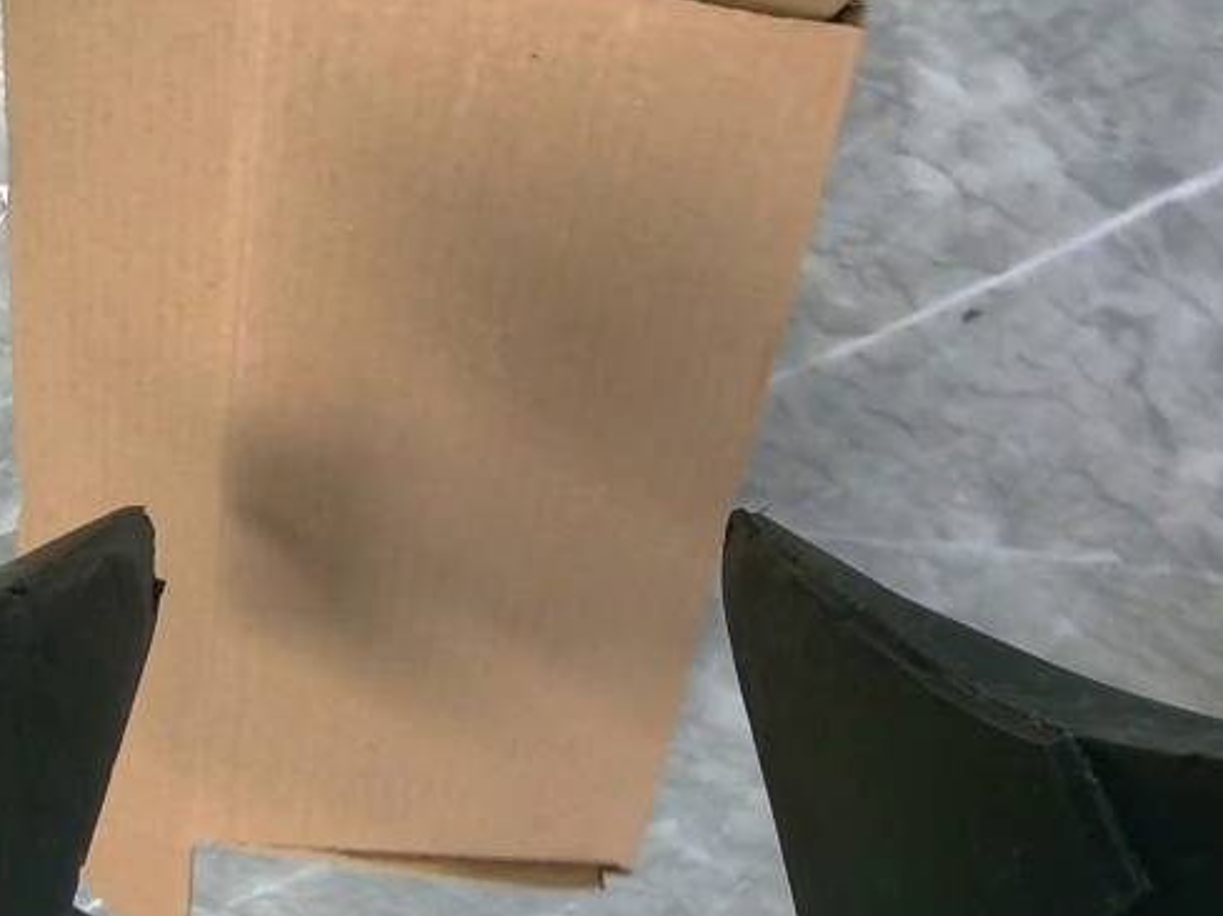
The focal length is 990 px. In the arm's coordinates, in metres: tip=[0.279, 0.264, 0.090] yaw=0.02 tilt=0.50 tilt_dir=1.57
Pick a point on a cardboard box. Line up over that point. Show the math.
Cardboard box: pixel (416, 203)
Where the gripper would land: (440, 476)
Gap right in the picture ≈ -0.003 m
Gap up in the picture ≈ 0.046 m
Picture right, in the arm's axes = (cos(yaw), sin(yaw)) = (cos(0.02), sin(0.02)) = (1.000, 0.020)
Picture up, in the arm's axes = (-sin(yaw), cos(yaw)) = (-0.020, 1.000)
Move = gap right × picture right + gap up × picture up = -0.003 × (1.000, 0.020) + 0.046 × (-0.020, 1.000) = (-0.004, 0.046) m
Goal = tip + move = (0.279, 0.264) + (-0.004, 0.046) = (0.275, 0.310) m
Distance to move = √((-0.004)² + 0.046²) = 0.046 m
Lined up before moving (within 0.02 m)? 0.046 ≥ 0.02, so no
